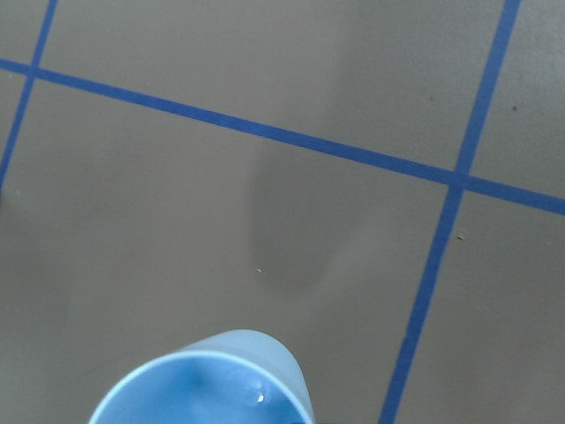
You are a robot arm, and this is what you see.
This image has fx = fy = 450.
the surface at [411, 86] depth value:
0.326 metres
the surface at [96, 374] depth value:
0.380 metres
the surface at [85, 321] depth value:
0.387 metres
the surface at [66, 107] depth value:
0.409 metres
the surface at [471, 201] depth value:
0.310 metres
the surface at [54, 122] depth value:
0.411 metres
